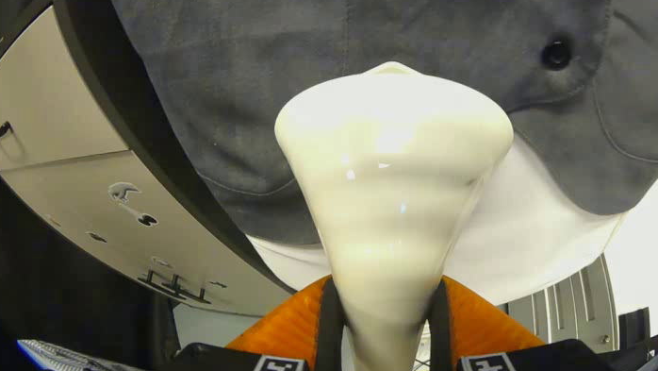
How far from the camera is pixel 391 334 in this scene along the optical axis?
0.373 ft

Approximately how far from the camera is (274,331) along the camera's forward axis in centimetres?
10.0

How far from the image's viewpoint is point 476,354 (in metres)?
0.07

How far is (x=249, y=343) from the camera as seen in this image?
9.0 centimetres

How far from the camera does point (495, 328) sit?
84mm

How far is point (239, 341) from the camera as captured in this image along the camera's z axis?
9.1cm

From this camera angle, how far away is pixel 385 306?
4.53 inches

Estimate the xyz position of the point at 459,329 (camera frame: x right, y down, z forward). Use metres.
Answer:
(0.042, 0.059, 0.089)

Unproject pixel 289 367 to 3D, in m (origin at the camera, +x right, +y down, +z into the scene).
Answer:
(-0.014, 0.058, 0.071)

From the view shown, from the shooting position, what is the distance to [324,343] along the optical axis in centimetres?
9.3

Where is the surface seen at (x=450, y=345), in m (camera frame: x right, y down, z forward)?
(0.034, 0.058, 0.079)

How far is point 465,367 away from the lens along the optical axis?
6.2 centimetres

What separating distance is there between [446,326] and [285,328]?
0.06 m

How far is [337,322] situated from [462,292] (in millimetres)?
54
